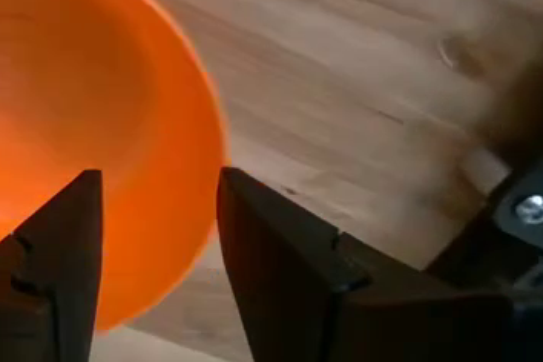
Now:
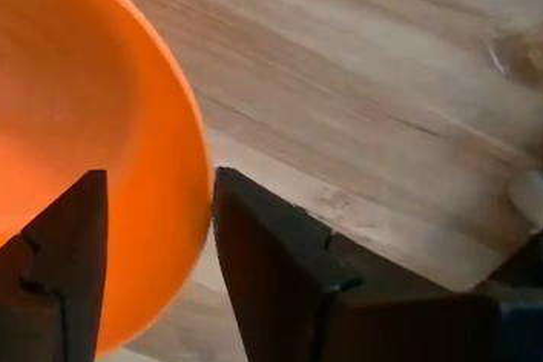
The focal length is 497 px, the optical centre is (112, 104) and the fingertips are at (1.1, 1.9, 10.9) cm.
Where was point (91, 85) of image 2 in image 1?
[107, 86]
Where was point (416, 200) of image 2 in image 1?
[386, 179]
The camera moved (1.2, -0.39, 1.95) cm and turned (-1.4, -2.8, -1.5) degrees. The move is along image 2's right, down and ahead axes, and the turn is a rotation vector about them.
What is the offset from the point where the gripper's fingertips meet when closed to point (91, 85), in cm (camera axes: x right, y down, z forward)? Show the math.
In image 1: (107, 86)
Lens distortion: small
With the camera's turn undone = (107, 86) rotated by (1.4, 2.8, 1.5) degrees = (132, 74)
Disparity in x = 132 - 91 = 41 px
Pixels from centre = 132 - 112 = 20 px
Depth = (focal length * move right - pixels from centre * move ahead) / disparity = (497 * 1.2 - 20 * 1.95) / 41 = (596.4 - 39) / 41 = 557.4 / 41 = 13.6 cm
Right of the camera = (x - centre x) * depth / focal length = (91 - 112) * 13.6 / 497 = -0.6 cm
Down from the camera = (y - centre y) * depth / focal length = (85 - 104) * 13.6 / 497 = -0.5 cm
From the fingertips = (right, down, depth) - fingertips = (-0.6, -0.5, 13.6) - (1.1, 1.9, 10.9) = (-1.7, -2.4, 2.7) cm
Between the fingers? no
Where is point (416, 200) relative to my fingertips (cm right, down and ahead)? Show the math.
In image 1: (386, 179)
Lens distortion: small
With the camera's turn undone = (386, 179) rotated by (1.4, 2.8, 1.5) degrees = (416, 176)
Disparity in y = 176 - 200 = -24 px
Pixels from centre = 176 - 104 = 72 px
Depth = (focal length * move down - pixels from centre * move ahead) / disparity = (497 * (-0.39) - 72 * 1.95) / (-24) = (-193.83 - 140.4) / (-24) = -334.23 / (-24) = 13.9 cm
Right of the camera = (x - centre x) * depth / focal length = (416 - 112) * 13.9 / 497 = 8.5 cm
Down from the camera = (y - centre y) * depth / focal length = (200 - 104) * 13.9 / 497 = 2.7 cm
From the fingertips = (right, down, depth) - fingertips = (8.5, 2.7, 13.9) - (1.1, 1.9, 10.9) = (7.4, 0.8, 3.0) cm
Between the fingers? no
